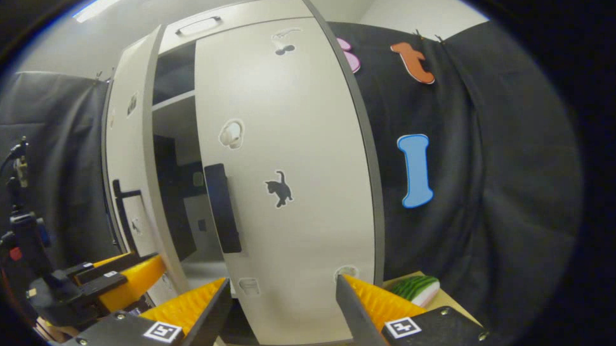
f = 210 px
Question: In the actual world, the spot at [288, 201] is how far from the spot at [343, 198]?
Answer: 8.1cm

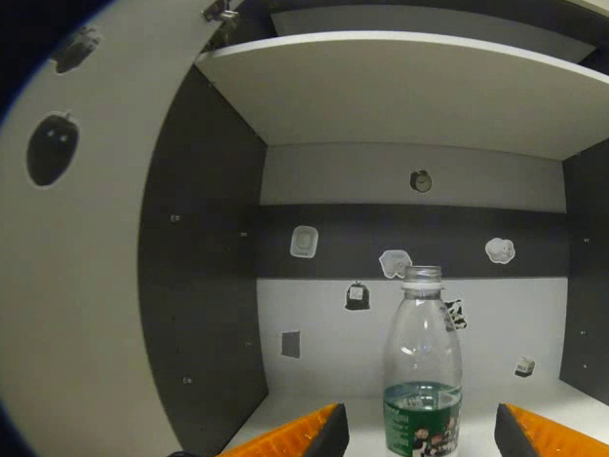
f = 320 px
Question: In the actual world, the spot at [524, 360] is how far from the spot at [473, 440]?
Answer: 20.6cm

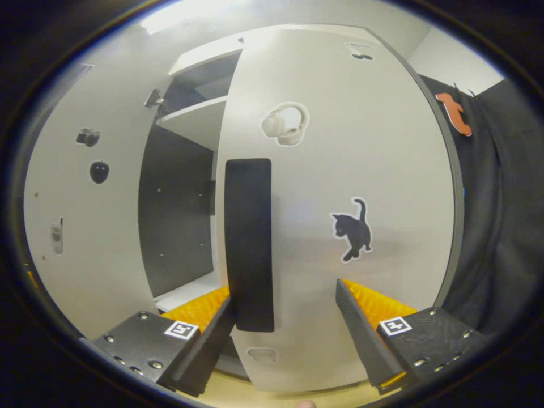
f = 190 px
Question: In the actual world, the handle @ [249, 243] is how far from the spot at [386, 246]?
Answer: 12.4cm

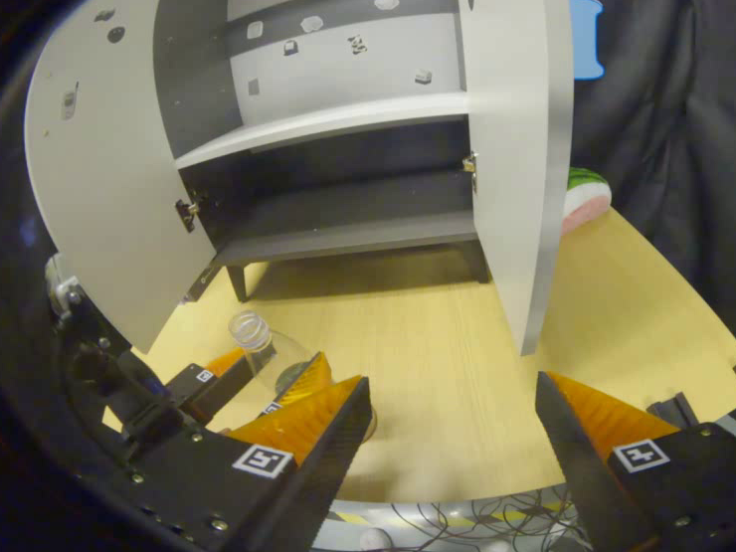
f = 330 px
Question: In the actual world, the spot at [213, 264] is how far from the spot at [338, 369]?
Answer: 32.4cm

